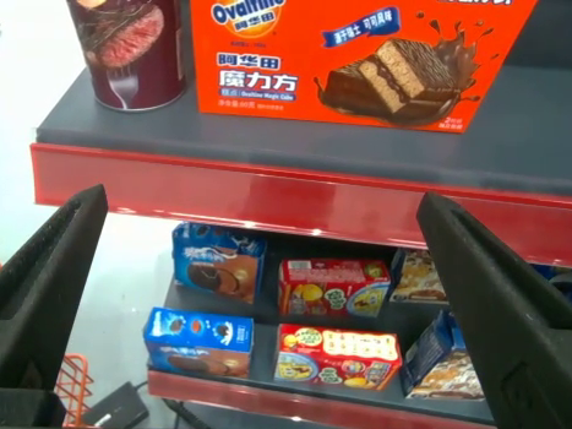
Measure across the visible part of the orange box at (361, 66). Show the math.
True size ≈ 16.9 cm
Opposite edges: (196, 66), (500, 66)
Apparent size = 500 − 196 = 304 px
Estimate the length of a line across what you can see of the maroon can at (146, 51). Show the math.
True size ≈ 6.1 cm
Opposite edges: (85, 57), (180, 49)
Apparent size = √((180 − 85)² + (57 − 49)²) = 95 px
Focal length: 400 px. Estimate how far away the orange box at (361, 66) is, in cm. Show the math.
Depth = focal length × true size ÷ apparent size = 400 × 16.9 ÷ 304 = 22.2 cm
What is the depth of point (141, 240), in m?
1.238
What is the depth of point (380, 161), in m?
0.235
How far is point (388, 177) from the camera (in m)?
0.236
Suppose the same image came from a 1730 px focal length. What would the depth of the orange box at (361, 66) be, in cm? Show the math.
Depth = focal length × true size ÷ apparent size = 1730 × 16.9 ÷ 304 = 96.2 cm
